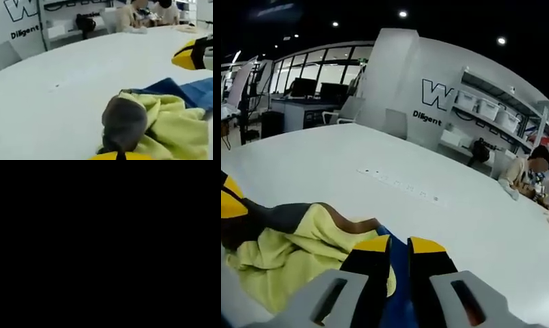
Input: how far is it the pale yellow garment near (178, 130) to the point at (69, 90)
Report lengths in cm.
Output: Between the pale yellow garment near (178, 130) and the point at (69, 90), the distance is 31.0 centimeters.
Input: how far is it the white table near (38, 117) to the point at (61, 71)
Report lengths in cm.
Output: Between the white table near (38, 117) and the point at (61, 71), the distance is 25.6 centimeters.
Input: how far is it the point at (26, 101) to the point at (54, 59)
Report lengths in cm.
Output: Between the point at (26, 101) and the point at (54, 59), the distance is 36.6 centimeters.
